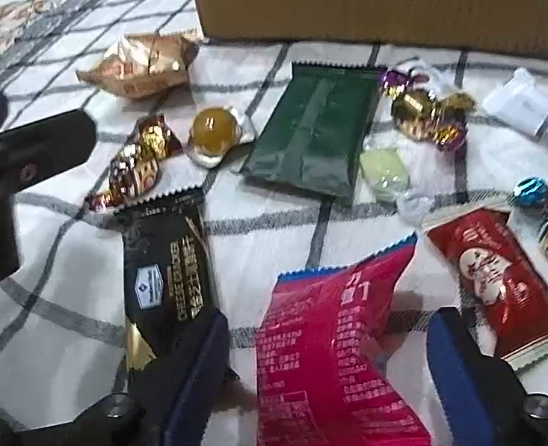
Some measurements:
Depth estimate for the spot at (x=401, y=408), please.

10.7 cm

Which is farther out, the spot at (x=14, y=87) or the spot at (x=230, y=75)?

the spot at (x=14, y=87)

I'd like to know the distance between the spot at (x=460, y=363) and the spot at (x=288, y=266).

9.4 cm

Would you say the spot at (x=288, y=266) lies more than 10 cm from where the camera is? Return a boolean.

true

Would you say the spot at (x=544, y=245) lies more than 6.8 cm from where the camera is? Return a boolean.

true

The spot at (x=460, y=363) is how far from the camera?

9.1 cm

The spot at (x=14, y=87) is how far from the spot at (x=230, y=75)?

19.9 cm

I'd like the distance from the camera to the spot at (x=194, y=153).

22.4 cm

